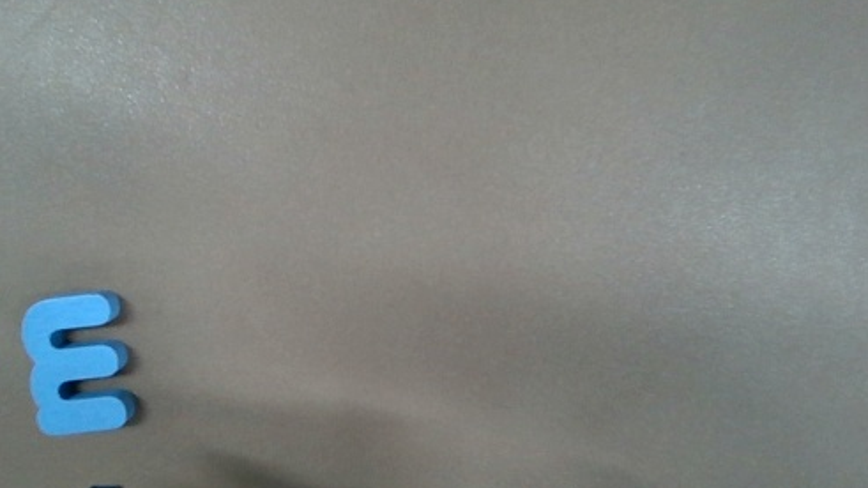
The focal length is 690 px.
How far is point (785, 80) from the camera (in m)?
0.18
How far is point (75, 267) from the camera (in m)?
0.18
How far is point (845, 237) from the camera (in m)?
0.18
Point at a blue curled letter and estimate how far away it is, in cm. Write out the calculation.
Location: (69, 412)
Edge pixels: (67, 293), (88, 432)
Size in the image = √((88 - 67)² + (432 - 293)²) = 141 px
True size ≈ 3.7 cm
Distance = focal length × true size / size in the image = 690 × 3.7 / 141 = 18.1 cm
